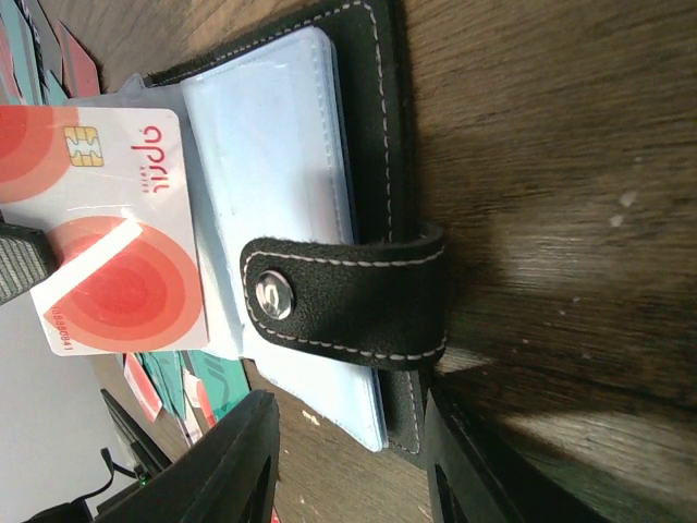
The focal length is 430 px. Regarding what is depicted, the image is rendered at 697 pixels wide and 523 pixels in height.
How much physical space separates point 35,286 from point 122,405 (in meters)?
0.497

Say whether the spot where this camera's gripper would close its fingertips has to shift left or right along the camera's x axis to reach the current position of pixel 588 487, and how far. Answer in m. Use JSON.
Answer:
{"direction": "right", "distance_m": 0.042}

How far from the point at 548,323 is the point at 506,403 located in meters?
0.021

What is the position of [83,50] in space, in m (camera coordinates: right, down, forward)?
(-0.120, -0.096, 0.192)

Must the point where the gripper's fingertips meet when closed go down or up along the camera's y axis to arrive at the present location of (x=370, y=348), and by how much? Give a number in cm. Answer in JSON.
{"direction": "up", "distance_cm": 2.0}

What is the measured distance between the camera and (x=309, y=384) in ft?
0.385

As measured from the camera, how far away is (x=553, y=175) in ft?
0.202

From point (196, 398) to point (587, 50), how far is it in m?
0.257

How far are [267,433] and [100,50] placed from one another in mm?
179

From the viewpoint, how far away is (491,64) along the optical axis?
6.3 centimetres

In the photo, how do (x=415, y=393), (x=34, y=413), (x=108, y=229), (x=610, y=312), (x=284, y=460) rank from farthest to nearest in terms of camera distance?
(x=34, y=413)
(x=284, y=460)
(x=108, y=229)
(x=415, y=393)
(x=610, y=312)

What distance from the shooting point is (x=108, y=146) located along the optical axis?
0.121m

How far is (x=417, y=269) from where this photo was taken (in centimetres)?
6.8

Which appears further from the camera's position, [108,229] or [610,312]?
[108,229]

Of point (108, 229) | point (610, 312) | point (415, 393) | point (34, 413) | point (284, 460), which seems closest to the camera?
point (610, 312)

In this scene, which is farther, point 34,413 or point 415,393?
point 34,413

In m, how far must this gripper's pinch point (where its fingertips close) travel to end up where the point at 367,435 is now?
0.012

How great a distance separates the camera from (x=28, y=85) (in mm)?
296

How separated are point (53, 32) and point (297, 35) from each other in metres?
0.219

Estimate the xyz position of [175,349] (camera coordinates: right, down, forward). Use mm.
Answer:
(-61, 31, 152)

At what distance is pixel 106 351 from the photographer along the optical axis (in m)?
0.150

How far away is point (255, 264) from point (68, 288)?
0.305ft

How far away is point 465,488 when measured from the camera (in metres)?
0.068

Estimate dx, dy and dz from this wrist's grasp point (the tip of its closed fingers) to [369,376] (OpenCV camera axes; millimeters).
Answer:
(4, -8, 1)

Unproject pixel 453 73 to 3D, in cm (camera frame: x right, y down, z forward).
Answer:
(1.7, -3.0, 6.8)

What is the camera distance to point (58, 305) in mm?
140
